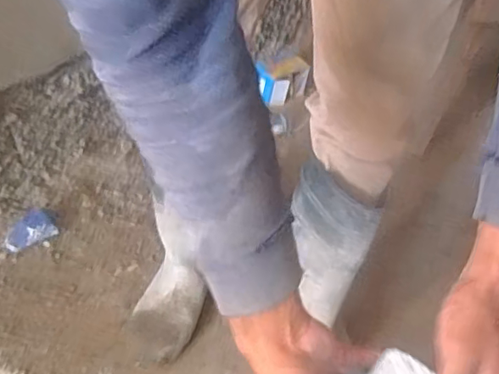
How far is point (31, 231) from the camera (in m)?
1.026
